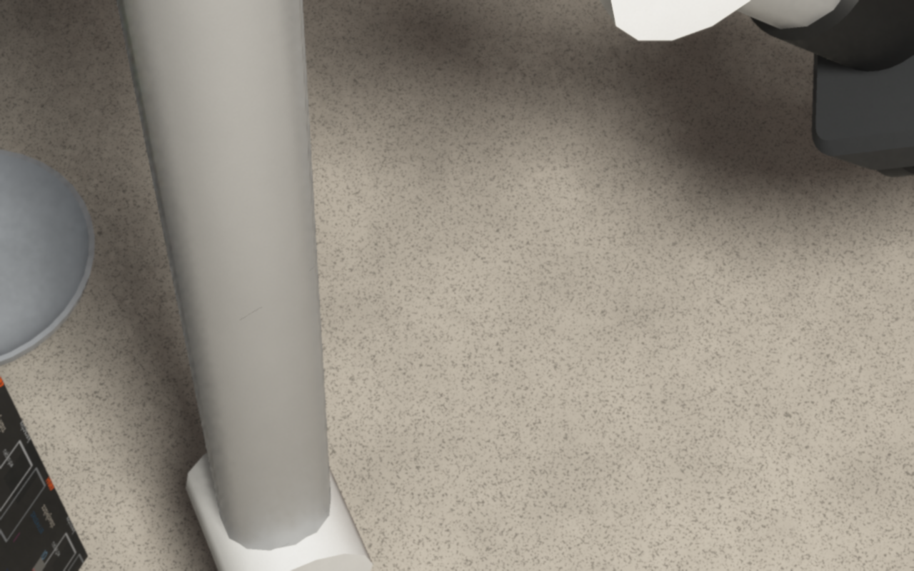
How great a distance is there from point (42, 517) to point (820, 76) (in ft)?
1.326

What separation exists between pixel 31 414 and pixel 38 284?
0.251 feet

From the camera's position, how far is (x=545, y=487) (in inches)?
32.21

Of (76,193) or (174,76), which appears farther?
(76,193)

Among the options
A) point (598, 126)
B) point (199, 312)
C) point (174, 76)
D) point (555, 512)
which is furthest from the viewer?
point (598, 126)

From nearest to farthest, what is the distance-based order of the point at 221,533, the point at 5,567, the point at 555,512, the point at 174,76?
the point at 174,76, the point at 221,533, the point at 5,567, the point at 555,512

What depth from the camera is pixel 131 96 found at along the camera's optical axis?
0.944 meters

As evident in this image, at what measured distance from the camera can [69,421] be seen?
83.4cm

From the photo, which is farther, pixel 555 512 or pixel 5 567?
pixel 555 512

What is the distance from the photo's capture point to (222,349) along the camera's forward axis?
0.466 metres

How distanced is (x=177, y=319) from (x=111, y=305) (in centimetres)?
3.7

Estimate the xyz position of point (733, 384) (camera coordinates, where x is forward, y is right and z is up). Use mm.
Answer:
(850, 146, -52)

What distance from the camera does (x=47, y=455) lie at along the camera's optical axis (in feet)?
2.703

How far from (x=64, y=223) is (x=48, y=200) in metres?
0.017

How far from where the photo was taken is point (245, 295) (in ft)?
1.440

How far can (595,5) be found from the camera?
985 millimetres

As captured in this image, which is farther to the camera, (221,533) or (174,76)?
(221,533)

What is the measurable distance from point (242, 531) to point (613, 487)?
0.939 feet

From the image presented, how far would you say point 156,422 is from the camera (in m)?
0.834

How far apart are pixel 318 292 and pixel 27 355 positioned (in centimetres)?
42.0

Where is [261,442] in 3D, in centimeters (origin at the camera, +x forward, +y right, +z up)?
(51.4, -6.2, -5.0)

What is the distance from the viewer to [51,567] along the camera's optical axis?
758 mm

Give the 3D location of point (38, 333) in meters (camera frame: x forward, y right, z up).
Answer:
(0.845, -0.219, -0.025)
